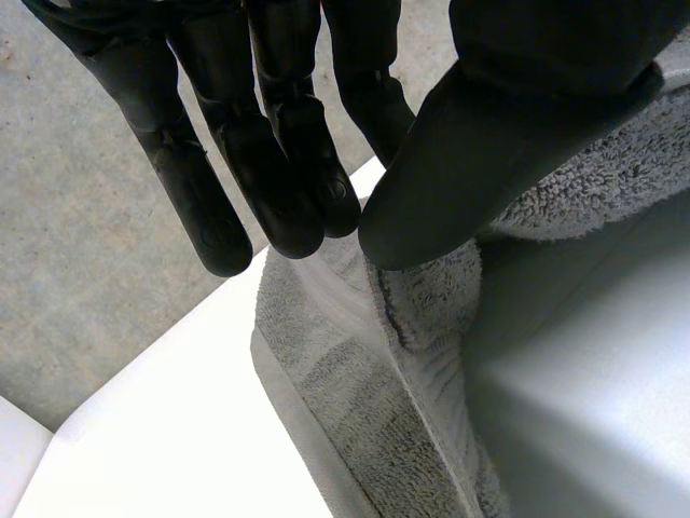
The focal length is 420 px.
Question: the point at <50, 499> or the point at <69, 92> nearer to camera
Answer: The point at <50, 499> is in front.

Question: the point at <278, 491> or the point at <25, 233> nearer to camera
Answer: The point at <278, 491> is in front.

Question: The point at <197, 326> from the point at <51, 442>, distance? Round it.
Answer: 10 in or so.

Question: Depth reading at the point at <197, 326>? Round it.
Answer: That's 22 in.

